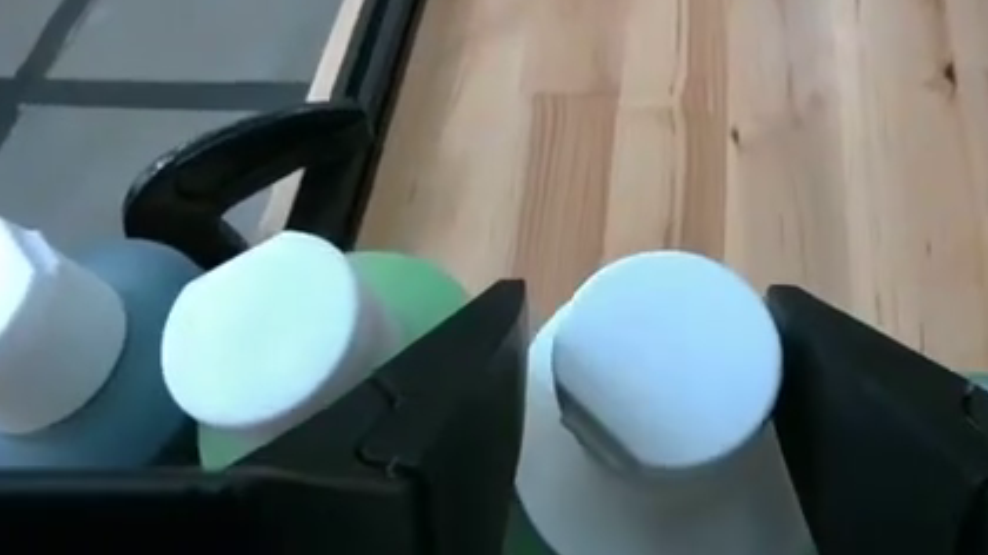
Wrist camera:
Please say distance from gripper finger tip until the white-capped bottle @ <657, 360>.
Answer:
0.02 m
